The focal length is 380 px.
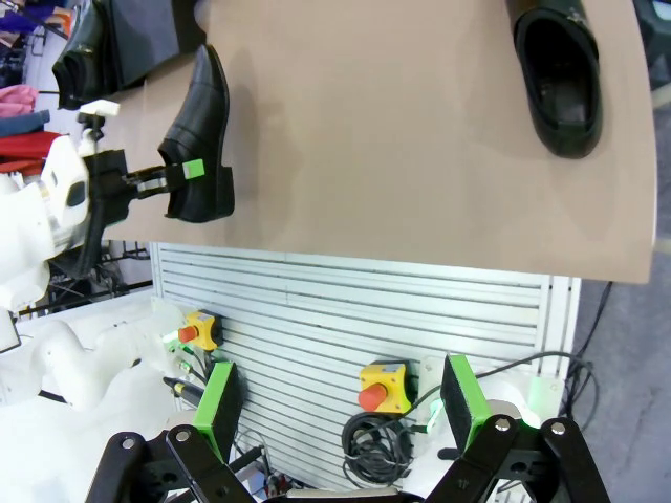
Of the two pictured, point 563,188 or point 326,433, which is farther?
point 326,433

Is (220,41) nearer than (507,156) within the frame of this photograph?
No

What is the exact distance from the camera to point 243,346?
2.869 feet

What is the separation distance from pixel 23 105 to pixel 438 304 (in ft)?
7.189

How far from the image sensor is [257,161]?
566 millimetres

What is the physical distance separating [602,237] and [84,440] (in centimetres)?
122.1

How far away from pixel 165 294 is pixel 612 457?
169.5 cm

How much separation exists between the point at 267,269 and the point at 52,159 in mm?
516

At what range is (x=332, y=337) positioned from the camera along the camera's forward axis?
0.721m

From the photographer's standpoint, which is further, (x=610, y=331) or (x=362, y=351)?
(x=610, y=331)

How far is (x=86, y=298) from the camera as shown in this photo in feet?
9.811

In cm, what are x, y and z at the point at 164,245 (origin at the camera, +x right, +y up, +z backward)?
(-48.1, 3.7, -99.4)

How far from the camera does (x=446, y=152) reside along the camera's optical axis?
0.412 metres

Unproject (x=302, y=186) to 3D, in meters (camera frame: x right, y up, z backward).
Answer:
(-0.047, 0.102, -0.528)

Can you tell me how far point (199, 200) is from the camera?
0.512 metres

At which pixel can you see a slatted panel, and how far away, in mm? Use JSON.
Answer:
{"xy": [346, 304], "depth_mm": 689}

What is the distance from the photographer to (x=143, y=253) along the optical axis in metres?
2.504

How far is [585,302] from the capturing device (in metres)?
1.079
